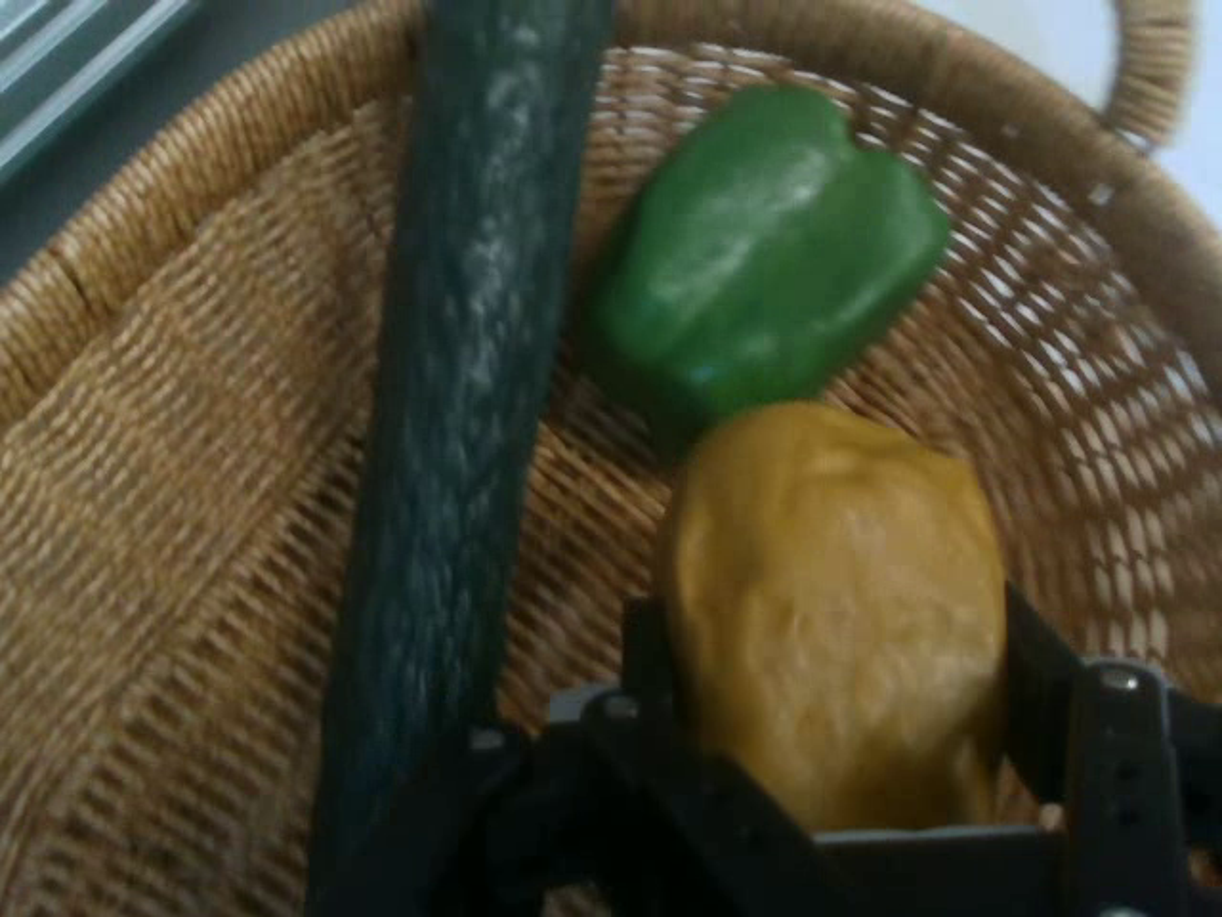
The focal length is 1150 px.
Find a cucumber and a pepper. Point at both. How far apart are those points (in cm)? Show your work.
Cucumber: pixel (478, 276), depth ≈ 22.3 cm
Pepper: pixel (774, 247), depth ≈ 26.6 cm
Offset across the image ≈ 6.5 cm
Depth offset = 26.6 − 22.3 = 4.3 cm
Total distance = √(offset across the image² + depth offset²) = √(6.5² + 4.3²) = 7.8 cm
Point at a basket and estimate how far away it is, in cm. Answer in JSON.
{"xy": [188, 333], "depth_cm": 26.8}
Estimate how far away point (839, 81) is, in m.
0.30
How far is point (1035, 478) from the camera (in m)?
0.29
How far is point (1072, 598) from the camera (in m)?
0.28
